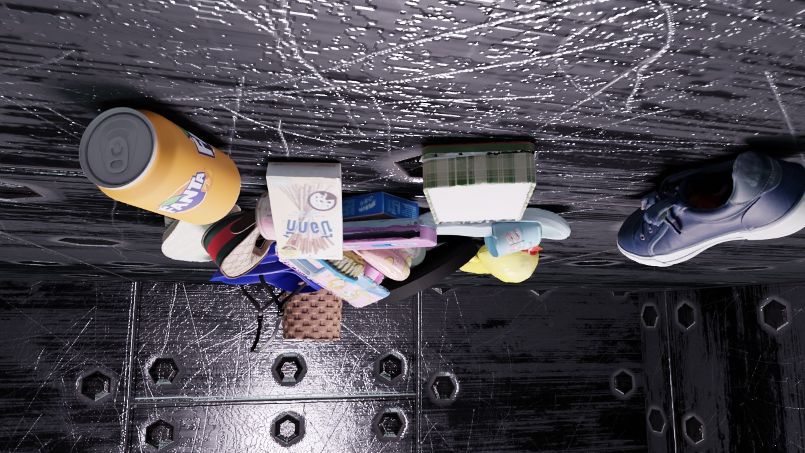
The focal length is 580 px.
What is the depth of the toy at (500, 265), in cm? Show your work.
Edges: (460, 268), (535, 269)
Physical span across the line of sight ≈ 16.0 cm
Span in the image = √((535 - 460)² + (269 - 268)²) = 75 px
Distance from the camera = focal length × physical span / span in the image = 580 × 16.0 / 75 = 123.7 cm
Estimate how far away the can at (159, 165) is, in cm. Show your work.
Edges: (81, 138), (239, 191)
Physical span across the line of sight ≈ 15.1 cm
Span in the image = √((239 - 81)² + (191 - 138)²) = 167 px
Distance from the camera = focal length × physical span / span in the image = 580 × 15.1 / 167 = 52.4 cm
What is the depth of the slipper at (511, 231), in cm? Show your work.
Edges: (438, 235), (558, 214)
Physical span across the line of sight ≈ 19.3 cm
Span in the image = √((558 - 438)² + (235 - 214)²) = 122 px
Distance from the camera = focal length × physical span / span in the image = 580 × 19.3 / 122 = 91.8 cm
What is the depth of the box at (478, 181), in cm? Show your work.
Edges: (423, 181), (536, 182)
Physical span across the line of sight ≈ 12.8 cm
Span in the image = √((536 - 423)² + (182 - 181)²) = 113 px
Distance from the camera = focal length × physical span / span in the image = 580 × 12.8 / 113 = 65.7 cm
